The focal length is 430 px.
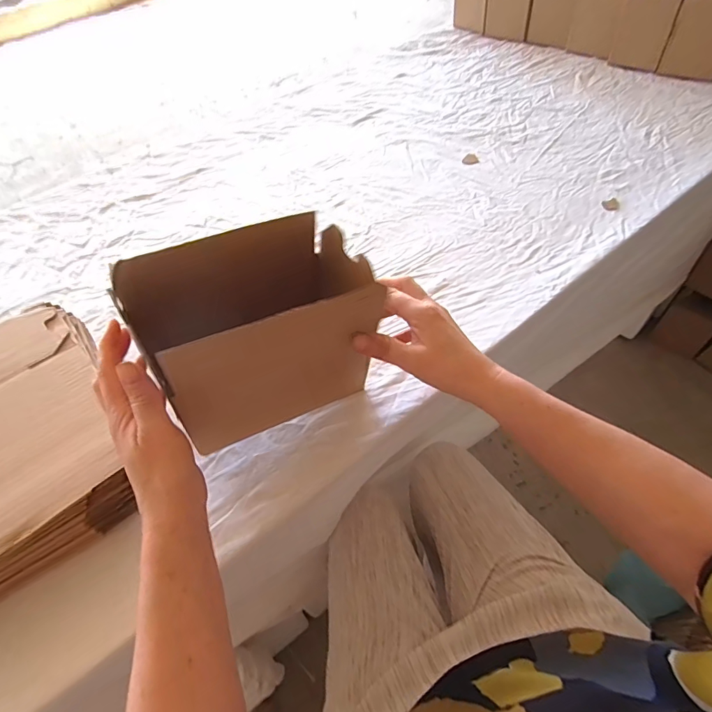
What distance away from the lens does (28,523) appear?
1.199ft

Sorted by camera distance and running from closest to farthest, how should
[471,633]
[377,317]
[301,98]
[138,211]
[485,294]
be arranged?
1. [377,317]
2. [471,633]
3. [485,294]
4. [138,211]
5. [301,98]

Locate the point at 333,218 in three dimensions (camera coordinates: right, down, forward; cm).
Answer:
(-3.8, -23.0, 72.4)

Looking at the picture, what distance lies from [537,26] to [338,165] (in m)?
0.730

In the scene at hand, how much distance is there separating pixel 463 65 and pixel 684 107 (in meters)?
0.498

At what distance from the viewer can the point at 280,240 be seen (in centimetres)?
41.8

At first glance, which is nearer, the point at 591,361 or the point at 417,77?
the point at 417,77

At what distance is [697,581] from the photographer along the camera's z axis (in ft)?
1.042

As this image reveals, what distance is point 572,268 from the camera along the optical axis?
1.971 feet

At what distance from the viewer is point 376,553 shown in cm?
58.1

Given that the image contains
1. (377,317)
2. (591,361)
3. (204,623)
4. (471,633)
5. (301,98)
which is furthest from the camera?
(591,361)

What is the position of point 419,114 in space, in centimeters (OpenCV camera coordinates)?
(13.8, -52.0, 93.2)

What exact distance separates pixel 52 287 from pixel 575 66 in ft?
3.925

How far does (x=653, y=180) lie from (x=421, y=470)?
0.617m

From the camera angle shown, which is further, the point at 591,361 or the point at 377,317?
the point at 591,361

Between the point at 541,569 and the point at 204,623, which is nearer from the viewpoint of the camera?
the point at 204,623

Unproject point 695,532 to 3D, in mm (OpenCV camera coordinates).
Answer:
(243, 126, 310)

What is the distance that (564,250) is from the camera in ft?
2.063

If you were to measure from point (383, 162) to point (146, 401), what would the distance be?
67.9cm

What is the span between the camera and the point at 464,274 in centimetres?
61.8

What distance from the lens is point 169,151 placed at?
0.914 meters

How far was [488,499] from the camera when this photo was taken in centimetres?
60.3

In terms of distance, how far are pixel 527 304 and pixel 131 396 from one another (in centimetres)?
47.0
